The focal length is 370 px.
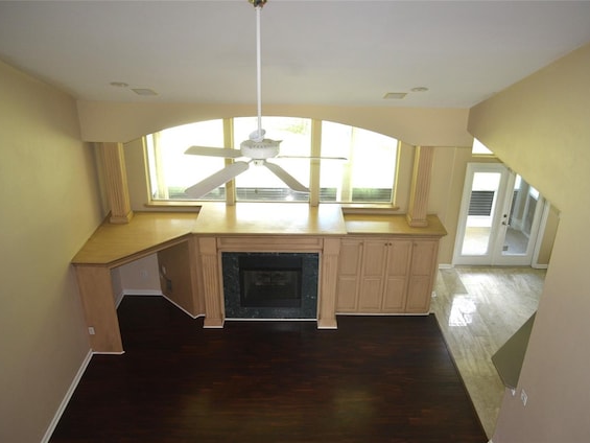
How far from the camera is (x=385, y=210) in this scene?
6339 millimetres

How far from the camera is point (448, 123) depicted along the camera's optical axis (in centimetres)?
526

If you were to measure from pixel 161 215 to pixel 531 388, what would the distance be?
5.48 meters

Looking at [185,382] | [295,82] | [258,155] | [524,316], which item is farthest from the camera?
[524,316]

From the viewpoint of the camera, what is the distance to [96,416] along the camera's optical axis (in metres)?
4.43

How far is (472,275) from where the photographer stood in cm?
744

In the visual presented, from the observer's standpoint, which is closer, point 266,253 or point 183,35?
point 183,35

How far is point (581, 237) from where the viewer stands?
8.60 feet

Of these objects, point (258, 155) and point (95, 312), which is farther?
point (95, 312)

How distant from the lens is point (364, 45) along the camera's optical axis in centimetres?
260

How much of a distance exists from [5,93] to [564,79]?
4.70m

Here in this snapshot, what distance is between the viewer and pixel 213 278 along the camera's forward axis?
5727mm

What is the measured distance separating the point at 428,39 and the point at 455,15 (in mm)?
379

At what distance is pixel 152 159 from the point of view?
6164mm

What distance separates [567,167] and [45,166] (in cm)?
499

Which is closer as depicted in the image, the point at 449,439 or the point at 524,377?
the point at 524,377

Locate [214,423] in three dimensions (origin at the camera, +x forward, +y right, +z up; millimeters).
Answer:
(4351, -931, -2349)

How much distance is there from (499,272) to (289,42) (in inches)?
274

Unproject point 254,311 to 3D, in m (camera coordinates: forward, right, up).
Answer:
(6.06, -0.66, -1.47)

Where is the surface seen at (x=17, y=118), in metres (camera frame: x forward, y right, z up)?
(3.63, -2.65, 0.98)

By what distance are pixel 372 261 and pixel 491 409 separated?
8.08ft

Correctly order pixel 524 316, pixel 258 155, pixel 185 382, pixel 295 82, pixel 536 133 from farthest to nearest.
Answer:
pixel 524 316 → pixel 185 382 → pixel 295 82 → pixel 536 133 → pixel 258 155

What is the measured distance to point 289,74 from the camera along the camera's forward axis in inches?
136
